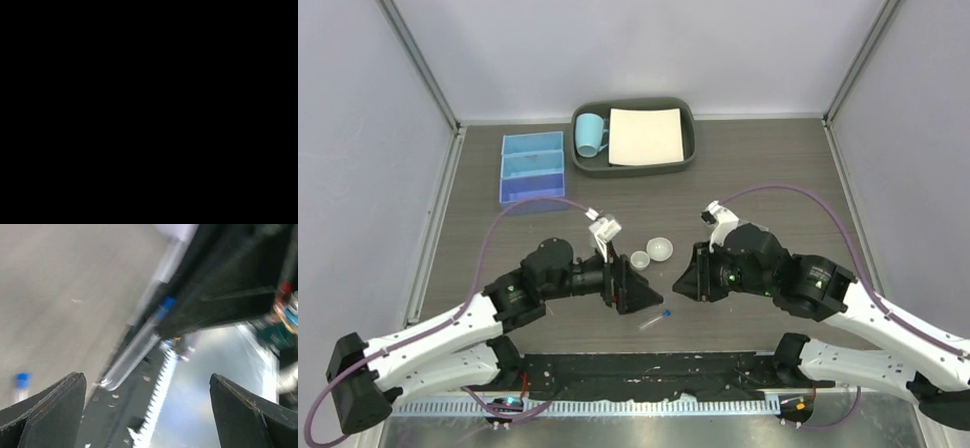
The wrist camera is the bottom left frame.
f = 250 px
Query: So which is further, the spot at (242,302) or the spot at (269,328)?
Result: The spot at (269,328)
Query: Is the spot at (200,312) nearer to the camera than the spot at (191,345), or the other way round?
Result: The spot at (200,312)
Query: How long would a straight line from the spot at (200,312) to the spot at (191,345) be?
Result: Approximately 425 mm
